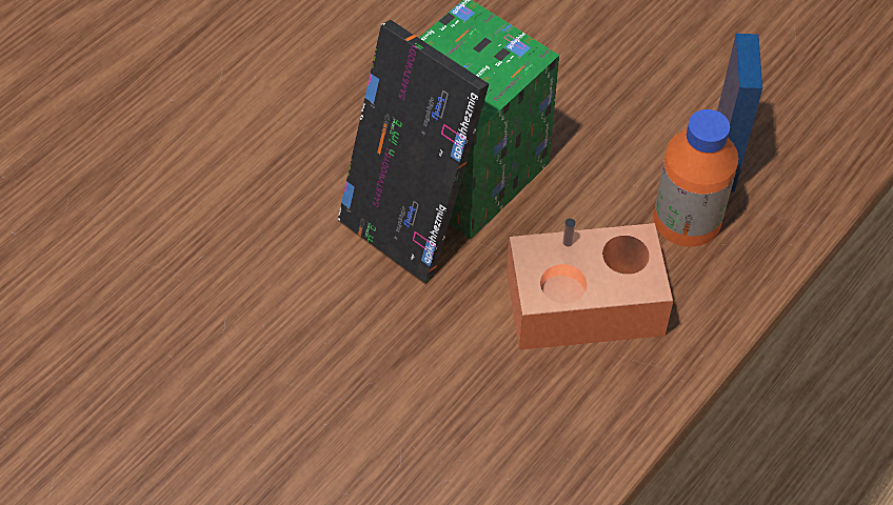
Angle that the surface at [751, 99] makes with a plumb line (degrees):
0
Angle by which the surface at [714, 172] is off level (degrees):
59
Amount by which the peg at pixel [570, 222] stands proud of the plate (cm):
2.5
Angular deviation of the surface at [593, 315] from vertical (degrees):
0
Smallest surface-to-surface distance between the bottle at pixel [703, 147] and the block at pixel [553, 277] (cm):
2.5
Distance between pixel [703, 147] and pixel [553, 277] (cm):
14.5
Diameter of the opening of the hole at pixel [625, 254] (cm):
3.5
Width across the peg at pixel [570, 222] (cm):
0.8
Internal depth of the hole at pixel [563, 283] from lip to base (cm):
1.5
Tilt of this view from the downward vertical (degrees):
34
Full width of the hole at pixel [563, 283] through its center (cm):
3.4
